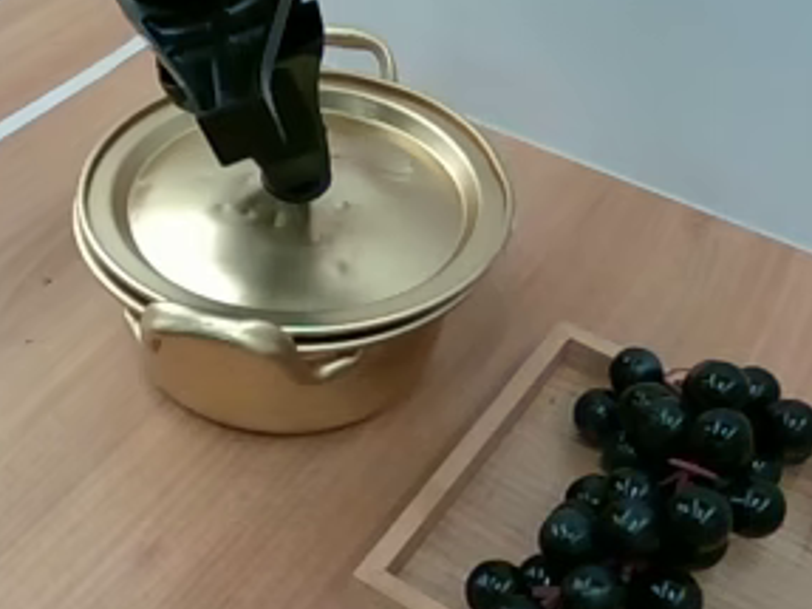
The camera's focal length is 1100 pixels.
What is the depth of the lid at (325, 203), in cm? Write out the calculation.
Real span ≈ 16.8 cm
Opposite edges: (80, 203), (510, 203)
Apparent span = 510 - 80 = 430 px
Distance from the camera = focal length × real span / apparent span = 1100 × 16.8 / 430 = 43.0 cm
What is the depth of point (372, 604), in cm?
37.3
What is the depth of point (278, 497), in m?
0.421
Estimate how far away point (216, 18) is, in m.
0.333
